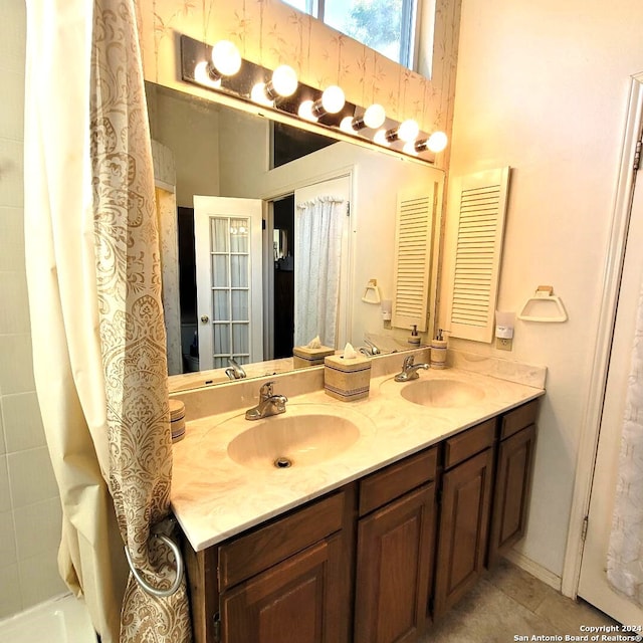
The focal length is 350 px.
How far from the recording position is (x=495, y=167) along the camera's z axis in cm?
164

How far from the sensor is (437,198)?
1.83 meters

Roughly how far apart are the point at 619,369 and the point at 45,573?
216cm

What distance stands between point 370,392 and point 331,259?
0.60 meters

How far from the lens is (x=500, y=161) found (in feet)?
5.31

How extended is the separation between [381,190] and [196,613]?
5.40 ft

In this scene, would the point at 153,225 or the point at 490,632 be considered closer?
the point at 153,225

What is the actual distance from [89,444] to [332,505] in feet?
1.96

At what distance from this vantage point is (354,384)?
1361 mm

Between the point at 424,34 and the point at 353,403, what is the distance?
1.75 meters

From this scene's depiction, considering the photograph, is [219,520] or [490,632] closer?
[219,520]

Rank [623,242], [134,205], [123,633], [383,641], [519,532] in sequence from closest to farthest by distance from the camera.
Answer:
[134,205] < [123,633] < [383,641] < [623,242] < [519,532]

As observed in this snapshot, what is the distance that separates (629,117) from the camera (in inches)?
49.8

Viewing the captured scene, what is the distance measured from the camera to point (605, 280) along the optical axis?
1.33 metres

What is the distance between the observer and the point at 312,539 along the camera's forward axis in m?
0.85

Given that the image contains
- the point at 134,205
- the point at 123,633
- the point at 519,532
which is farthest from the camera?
the point at 519,532

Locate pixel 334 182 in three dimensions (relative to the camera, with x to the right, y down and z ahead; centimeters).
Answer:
(5, -60, 152)

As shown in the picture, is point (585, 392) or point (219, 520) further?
point (585, 392)

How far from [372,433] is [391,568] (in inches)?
15.7

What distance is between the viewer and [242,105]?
1197 mm

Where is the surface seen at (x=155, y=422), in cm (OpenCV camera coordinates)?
(-34, 21, 71)

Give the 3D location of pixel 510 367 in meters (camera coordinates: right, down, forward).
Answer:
(0.89, 0.21, 1.64)

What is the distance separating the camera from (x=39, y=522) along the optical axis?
1141mm
